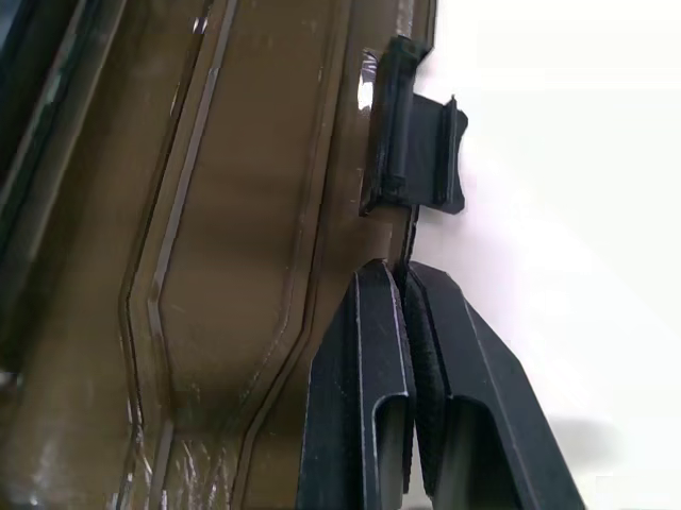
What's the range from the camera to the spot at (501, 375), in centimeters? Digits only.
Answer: 6.4
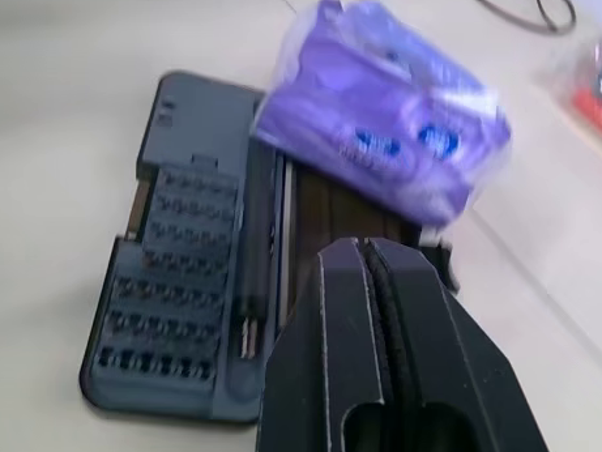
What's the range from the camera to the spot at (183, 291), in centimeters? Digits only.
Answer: 23.6
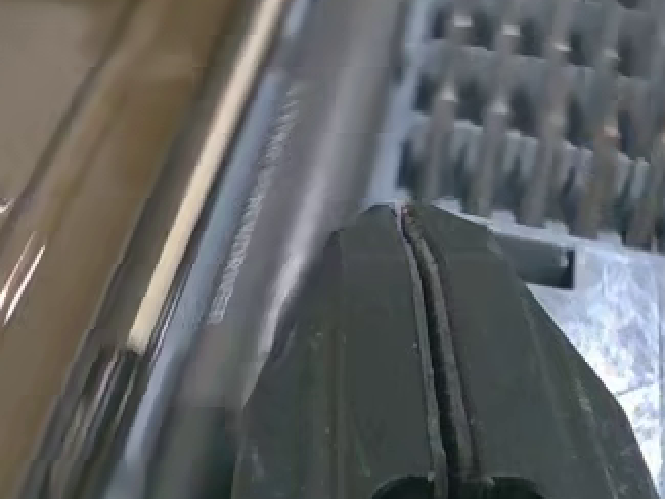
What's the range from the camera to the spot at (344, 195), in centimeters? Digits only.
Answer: 13.4
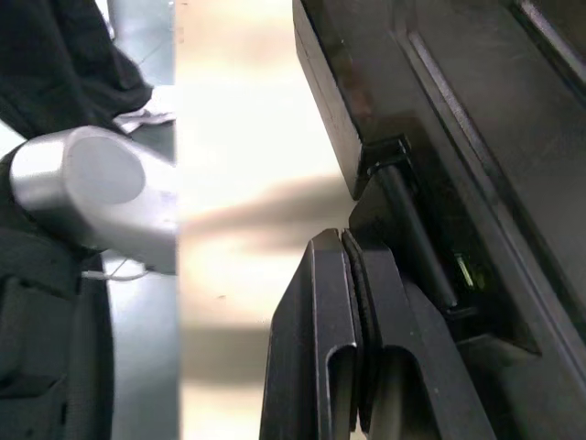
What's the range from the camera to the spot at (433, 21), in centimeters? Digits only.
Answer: 8.8
